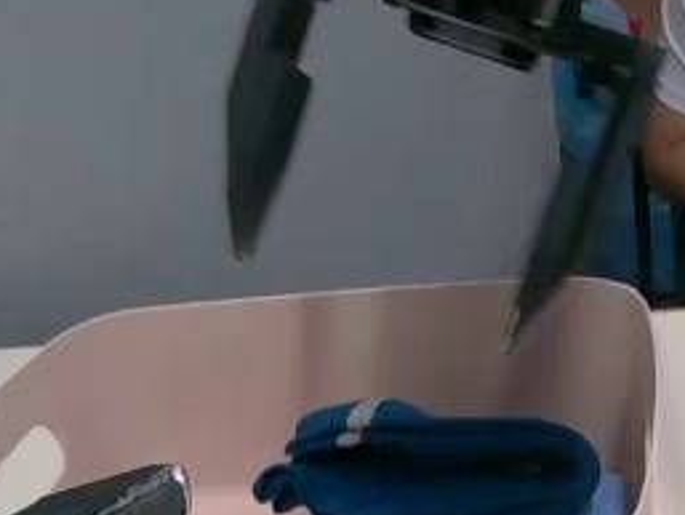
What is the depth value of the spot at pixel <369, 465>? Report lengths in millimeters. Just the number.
354

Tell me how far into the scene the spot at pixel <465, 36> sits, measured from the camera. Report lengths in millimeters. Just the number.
254

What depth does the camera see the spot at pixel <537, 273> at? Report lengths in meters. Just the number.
0.282

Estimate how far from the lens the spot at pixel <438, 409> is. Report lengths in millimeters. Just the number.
425

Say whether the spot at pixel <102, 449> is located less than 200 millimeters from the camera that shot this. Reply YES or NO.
NO

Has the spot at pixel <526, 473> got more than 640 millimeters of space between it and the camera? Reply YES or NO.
NO

